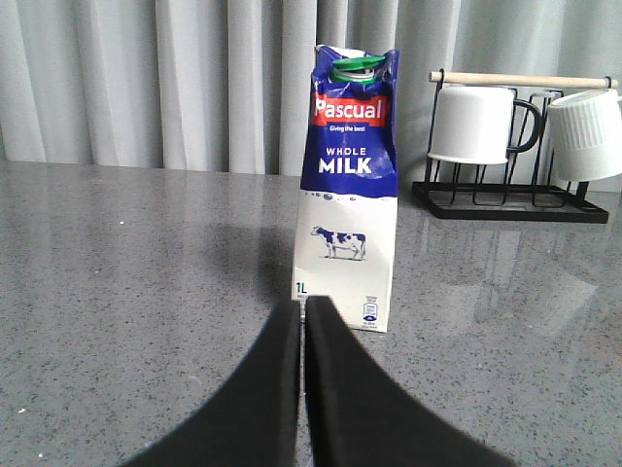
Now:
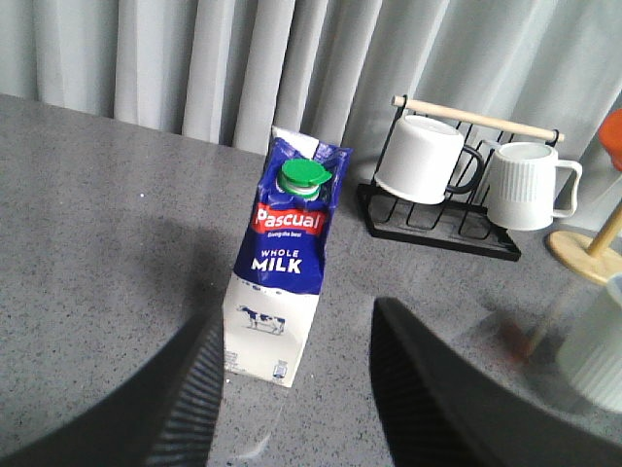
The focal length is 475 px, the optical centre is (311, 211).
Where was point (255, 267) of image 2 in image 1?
[322, 169]
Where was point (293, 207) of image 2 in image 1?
[351, 95]
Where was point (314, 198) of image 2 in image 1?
[371, 82]
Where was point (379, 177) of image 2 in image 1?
[434, 152]
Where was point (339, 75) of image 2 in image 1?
hidden
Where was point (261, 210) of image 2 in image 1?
[319, 100]
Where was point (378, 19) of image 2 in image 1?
[398, 23]
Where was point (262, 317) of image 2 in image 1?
[340, 237]
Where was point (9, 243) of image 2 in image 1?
[74, 252]
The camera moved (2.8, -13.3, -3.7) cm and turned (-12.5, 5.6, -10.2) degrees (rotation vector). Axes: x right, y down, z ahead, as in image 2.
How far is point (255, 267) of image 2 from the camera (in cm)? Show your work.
In image 1: (322, 169)
Lens distortion: small
Corrected for the turn = (322, 169) rotated by (12.5, -5.6, 10.2) degrees = (292, 60)
Shift in y = 60 - 267 = -207 px
Pixels from centre = 60 - 211 = -151 px
Depth = (focal length * move down - pixels from centre * move ahead) / shift = (475 * (-13.3) - (-151) * (-3.7)) / (-207) = (-6317.5 - 558.7) / (-207) = -6876.2 / (-207) = 33.2 cm
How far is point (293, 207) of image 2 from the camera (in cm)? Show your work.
In image 1: (351, 95)
Lens distortion: small
Corrected for the turn = (351, 95) rotated by (12.5, -5.6, 10.2) degrees = (337, -16)
Shift in y = -16 - 207 = -223 px
Pixels from centre = -16 - 211 = -227 px
Depth = (focal length * move down - pixels from centre * move ahead) / shift = (475 * (-13.3) - (-227) * (-3.7)) / (-223) = (-6317.5 - 839.9) / (-223) = -7157.4 / (-223) = 32.1 cm
